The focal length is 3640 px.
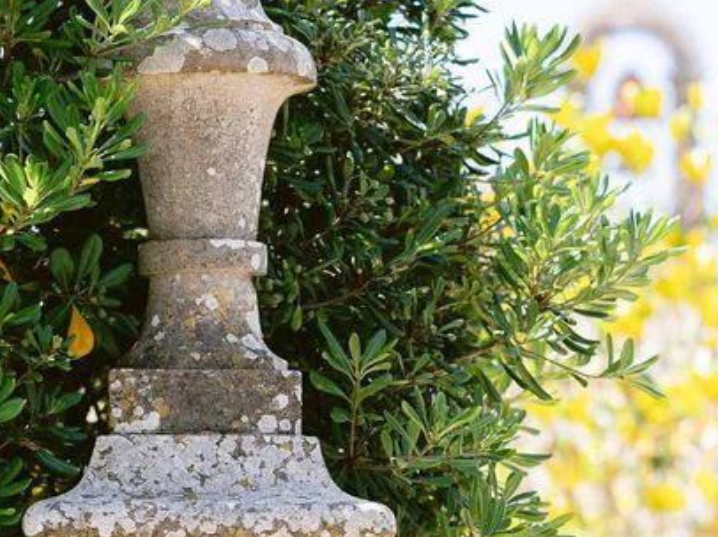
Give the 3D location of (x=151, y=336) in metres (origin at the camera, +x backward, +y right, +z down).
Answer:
(-5.43, -0.31, 0.10)

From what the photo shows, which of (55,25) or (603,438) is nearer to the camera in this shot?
(55,25)

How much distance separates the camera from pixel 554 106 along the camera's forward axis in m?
6.15

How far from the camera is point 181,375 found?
528 cm

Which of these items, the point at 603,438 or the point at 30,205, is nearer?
the point at 30,205

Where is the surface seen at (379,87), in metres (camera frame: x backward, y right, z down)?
(-5.99, 0.03, -0.30)

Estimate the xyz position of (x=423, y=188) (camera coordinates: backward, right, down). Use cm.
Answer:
(-613, 11, -14)

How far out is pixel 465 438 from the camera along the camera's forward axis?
222 inches

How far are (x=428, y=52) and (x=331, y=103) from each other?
0.20 m

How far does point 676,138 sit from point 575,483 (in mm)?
1213

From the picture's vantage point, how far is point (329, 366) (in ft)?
19.7

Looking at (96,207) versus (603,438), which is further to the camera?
(603,438)

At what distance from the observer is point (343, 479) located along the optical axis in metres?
5.80

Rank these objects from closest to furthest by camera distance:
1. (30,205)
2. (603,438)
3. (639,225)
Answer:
(30,205) < (639,225) < (603,438)

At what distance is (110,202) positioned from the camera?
5836 mm

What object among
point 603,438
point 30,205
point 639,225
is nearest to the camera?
point 30,205

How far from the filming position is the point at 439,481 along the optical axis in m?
5.62

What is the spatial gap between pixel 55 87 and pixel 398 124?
1.13 meters

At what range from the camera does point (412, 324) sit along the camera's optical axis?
5.99 metres

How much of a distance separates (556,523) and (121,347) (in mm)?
829

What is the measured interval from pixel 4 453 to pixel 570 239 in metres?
0.97

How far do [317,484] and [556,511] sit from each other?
6.52m

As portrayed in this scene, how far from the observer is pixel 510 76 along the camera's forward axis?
19.5 feet
